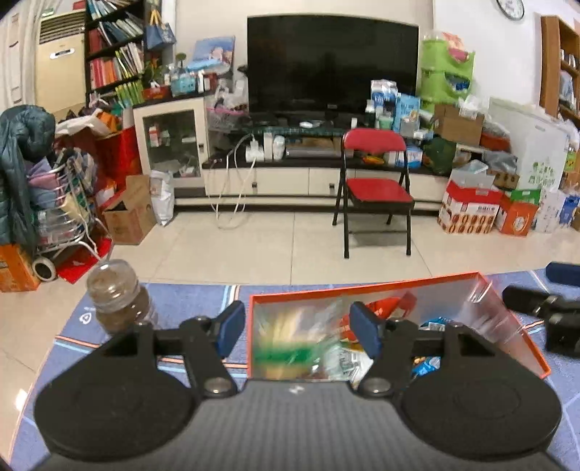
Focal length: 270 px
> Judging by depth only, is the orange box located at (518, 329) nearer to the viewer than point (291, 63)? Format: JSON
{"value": true}
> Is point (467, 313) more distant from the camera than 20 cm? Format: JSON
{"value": true}
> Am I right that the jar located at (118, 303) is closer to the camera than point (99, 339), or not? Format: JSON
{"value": true}
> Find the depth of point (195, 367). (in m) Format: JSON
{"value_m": 0.068}
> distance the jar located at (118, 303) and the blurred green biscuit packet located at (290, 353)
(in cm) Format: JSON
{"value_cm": 19.9}
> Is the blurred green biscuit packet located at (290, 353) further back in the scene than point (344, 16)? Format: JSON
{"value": false}
